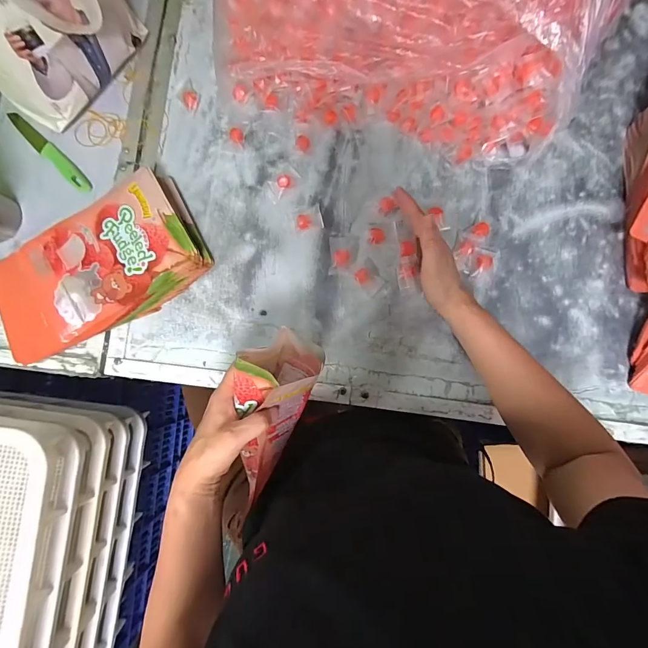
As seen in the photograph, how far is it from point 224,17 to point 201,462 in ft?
1.94

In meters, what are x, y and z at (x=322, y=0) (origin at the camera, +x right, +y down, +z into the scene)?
(-0.002, -0.435, 0.484)

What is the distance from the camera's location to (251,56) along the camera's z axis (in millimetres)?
510

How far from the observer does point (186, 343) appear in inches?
20.72

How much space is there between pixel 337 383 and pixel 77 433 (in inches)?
15.24

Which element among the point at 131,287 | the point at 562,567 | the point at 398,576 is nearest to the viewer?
the point at 562,567

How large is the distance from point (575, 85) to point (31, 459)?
2.671 feet

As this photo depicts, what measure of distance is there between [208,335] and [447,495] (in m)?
0.39

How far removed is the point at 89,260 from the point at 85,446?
11.04 inches

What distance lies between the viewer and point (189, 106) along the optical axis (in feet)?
1.81

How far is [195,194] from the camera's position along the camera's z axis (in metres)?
0.54

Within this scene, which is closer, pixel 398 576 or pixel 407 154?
pixel 398 576

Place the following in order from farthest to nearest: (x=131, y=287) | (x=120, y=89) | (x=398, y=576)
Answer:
(x=120, y=89) → (x=131, y=287) → (x=398, y=576)

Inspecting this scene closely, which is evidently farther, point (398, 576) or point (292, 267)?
point (292, 267)

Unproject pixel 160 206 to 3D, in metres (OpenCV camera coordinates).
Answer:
(-0.223, -0.160, 0.490)

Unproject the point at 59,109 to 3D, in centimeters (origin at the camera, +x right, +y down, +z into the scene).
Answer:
(-38.2, -30.9, 52.0)

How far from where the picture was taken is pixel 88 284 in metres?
0.50

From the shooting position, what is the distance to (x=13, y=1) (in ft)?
1.31

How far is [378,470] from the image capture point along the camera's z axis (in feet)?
1.58

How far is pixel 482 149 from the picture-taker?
1.702 ft

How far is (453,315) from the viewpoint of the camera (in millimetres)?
431

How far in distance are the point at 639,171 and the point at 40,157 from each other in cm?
86.9

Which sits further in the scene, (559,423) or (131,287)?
(131,287)
